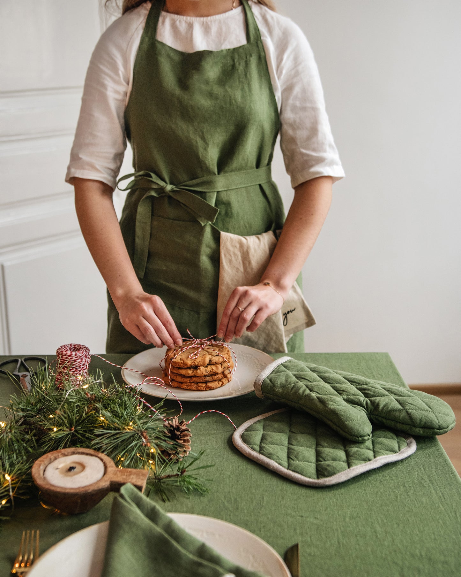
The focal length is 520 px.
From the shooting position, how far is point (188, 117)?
114cm

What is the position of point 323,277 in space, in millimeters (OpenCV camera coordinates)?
(454, -52, 2535)

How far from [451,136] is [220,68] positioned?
1.59 metres

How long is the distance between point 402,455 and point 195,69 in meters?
0.89

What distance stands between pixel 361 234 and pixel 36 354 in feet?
5.08

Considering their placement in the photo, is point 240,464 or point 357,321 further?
point 357,321

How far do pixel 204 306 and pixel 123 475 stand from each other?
0.60 metres

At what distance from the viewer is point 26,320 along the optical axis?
2086mm

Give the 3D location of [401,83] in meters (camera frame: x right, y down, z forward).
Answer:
(0.76, -0.91, 2.31)

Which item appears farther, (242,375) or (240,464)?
(242,375)

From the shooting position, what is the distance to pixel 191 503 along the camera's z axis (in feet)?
2.06

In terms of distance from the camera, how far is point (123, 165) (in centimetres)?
248

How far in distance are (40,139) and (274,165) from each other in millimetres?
1053

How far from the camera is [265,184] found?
1.25 metres

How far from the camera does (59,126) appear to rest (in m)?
2.16

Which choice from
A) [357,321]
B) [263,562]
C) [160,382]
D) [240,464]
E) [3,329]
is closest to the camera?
[263,562]

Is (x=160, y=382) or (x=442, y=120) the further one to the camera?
(x=442, y=120)

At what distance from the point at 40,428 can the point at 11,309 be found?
1.43 m

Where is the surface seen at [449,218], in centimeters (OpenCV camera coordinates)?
(103, -33, 245)

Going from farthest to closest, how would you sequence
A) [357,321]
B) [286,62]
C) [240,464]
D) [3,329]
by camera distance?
[357,321], [3,329], [286,62], [240,464]

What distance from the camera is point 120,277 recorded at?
108cm

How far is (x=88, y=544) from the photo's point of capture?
53 centimetres

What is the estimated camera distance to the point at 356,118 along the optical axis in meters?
2.35
